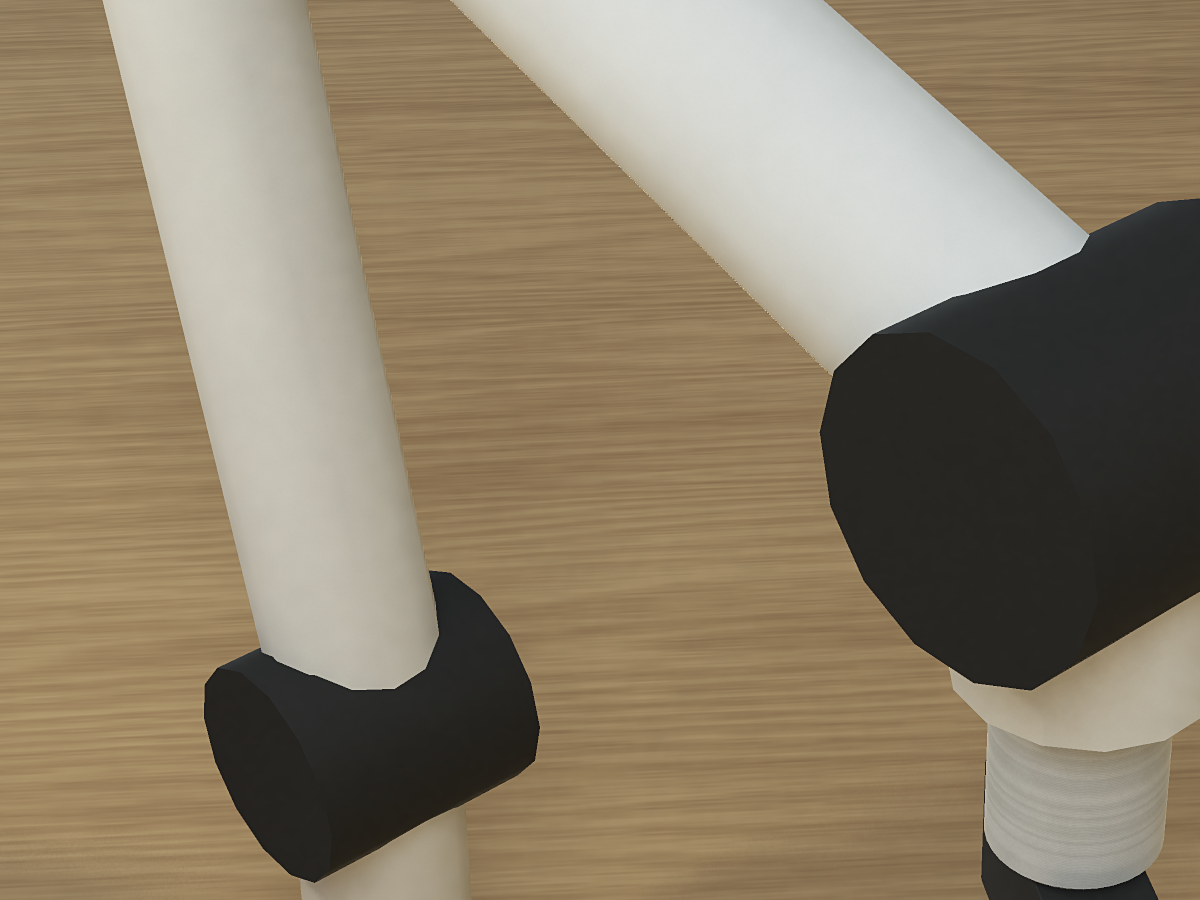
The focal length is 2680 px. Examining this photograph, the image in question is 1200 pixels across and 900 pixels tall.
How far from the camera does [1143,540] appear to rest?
606 mm

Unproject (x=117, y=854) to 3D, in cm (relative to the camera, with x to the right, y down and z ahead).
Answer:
(-22.9, 19.2, 127.2)

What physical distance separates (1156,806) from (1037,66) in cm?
131.9

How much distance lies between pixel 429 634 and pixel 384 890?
11.2 cm

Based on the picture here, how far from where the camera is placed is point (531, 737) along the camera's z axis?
1064mm

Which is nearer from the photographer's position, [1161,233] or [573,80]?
[1161,233]

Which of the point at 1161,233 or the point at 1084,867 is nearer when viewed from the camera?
the point at 1161,233

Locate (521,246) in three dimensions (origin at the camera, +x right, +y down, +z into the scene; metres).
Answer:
(-0.051, -0.133, 1.749)

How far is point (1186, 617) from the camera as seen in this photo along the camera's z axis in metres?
0.650

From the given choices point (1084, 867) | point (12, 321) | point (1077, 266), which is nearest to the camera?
point (1077, 266)

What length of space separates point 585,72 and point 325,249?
27.1cm

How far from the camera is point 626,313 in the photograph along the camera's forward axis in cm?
167.6

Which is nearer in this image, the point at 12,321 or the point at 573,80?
the point at 573,80

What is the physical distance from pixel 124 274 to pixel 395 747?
77.6cm

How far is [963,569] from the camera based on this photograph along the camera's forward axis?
63.6cm

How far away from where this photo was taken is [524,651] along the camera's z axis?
1.395 m

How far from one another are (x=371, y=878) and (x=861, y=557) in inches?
17.88

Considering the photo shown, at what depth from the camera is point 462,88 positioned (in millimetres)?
1943

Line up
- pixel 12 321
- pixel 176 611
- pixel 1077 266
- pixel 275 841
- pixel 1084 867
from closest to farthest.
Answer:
pixel 1077 266 < pixel 1084 867 < pixel 275 841 < pixel 176 611 < pixel 12 321

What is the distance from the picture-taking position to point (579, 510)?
1.499 metres

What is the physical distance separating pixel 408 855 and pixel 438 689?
0.076 meters

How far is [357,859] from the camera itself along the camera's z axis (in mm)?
1052

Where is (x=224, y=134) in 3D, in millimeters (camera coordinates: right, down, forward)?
(-131, -110, 936)
